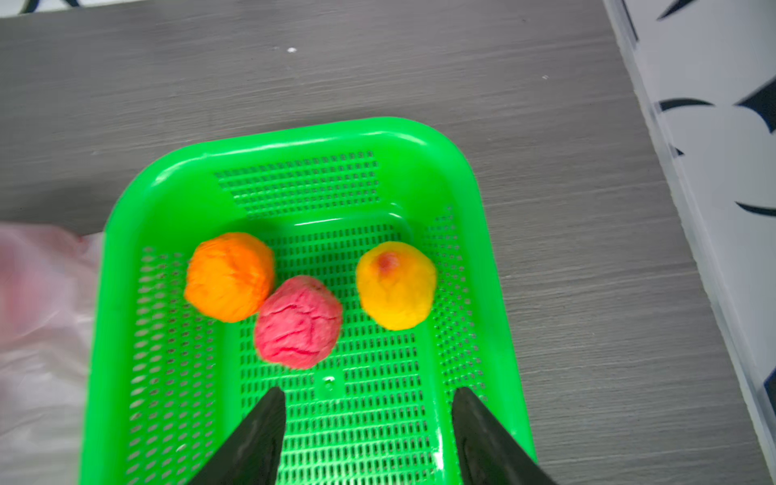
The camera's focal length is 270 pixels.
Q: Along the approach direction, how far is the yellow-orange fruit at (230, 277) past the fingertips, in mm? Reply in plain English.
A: Moving straight along its axis, the tool tip reaches the level of the yellow-orange fruit at (230, 277) after 119 mm.
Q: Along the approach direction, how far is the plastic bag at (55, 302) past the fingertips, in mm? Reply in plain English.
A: Moving straight along its axis, the tool tip reaches the level of the plastic bag at (55, 302) after 103 mm.
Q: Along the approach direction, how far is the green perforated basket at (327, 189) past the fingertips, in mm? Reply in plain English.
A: Moving straight along its axis, the tool tip reaches the level of the green perforated basket at (327, 189) after 181 mm.
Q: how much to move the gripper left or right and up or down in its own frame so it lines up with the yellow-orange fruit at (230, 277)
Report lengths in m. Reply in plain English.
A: Aligning the claw with the yellow-orange fruit at (230, 277) in the tool frame takes 0.116 m left and 0.030 m down.
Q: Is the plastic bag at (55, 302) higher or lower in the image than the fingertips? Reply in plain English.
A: In the image, the plastic bag at (55, 302) appears higher than the fingertips.
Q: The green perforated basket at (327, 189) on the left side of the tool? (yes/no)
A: yes
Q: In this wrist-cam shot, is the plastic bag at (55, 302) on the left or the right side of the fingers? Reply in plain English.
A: The lateral correction needed for the plastic bag at (55, 302) is to the left.
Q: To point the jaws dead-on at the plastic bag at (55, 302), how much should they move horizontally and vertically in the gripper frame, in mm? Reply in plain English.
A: The alignment correction needed for the plastic bag at (55, 302) in the gripper frame is 247 mm left and 42 mm down.
